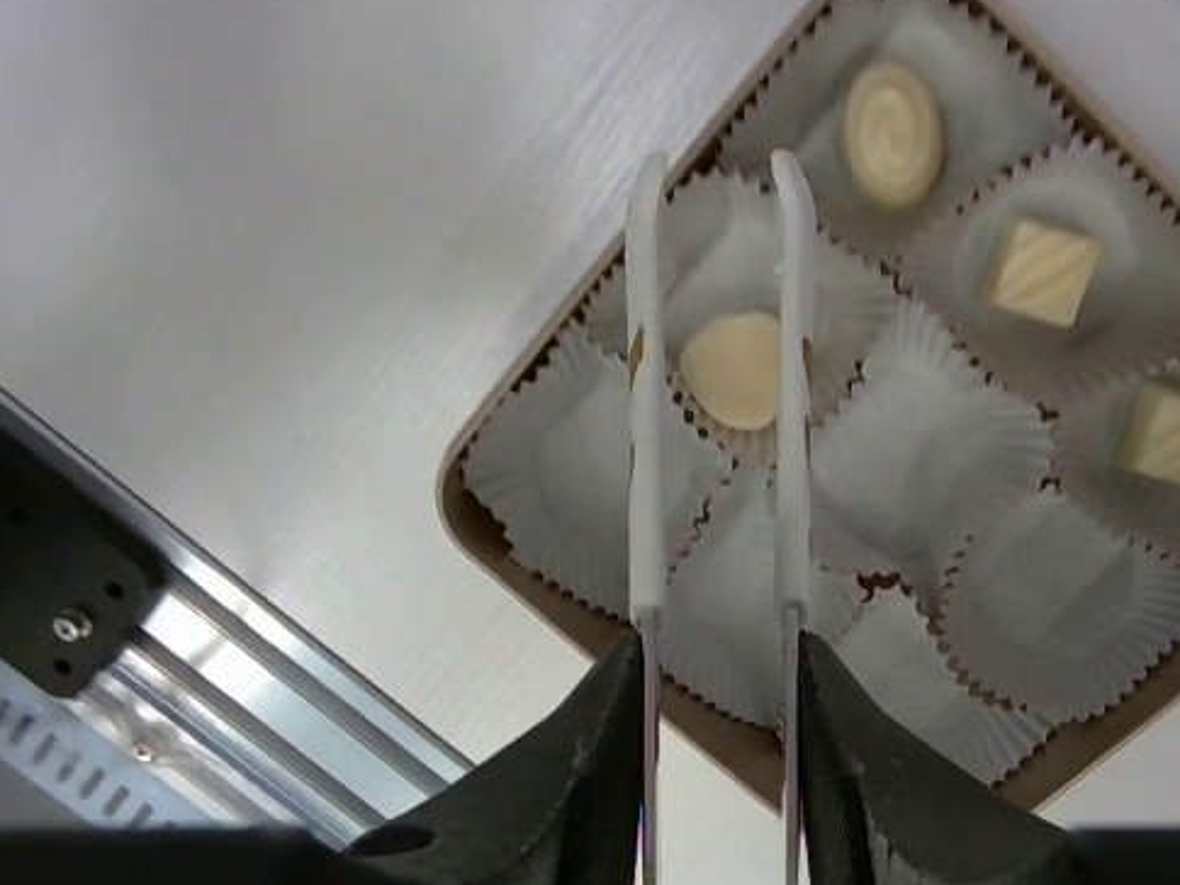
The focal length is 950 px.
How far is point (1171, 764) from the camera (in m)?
0.313
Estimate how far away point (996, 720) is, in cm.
28.0
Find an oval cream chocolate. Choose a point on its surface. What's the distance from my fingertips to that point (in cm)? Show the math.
Where the fingertips would meet: pixel (718, 644), depth ≈ 14.9 cm
Oval cream chocolate: pixel (894, 149), depth ≈ 24.6 cm
Forward = object depth - fingertip depth = 24.6 - 14.9 = 9.7 cm
Right of the fingertips ≈ 4.4 cm
Down from the fingertips ≈ -11.4 cm
Total distance = √(forward² + right² + down²) = √(9.7² + 4.4² + (-11.4)²) = 15.6 cm
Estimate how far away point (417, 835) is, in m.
0.073
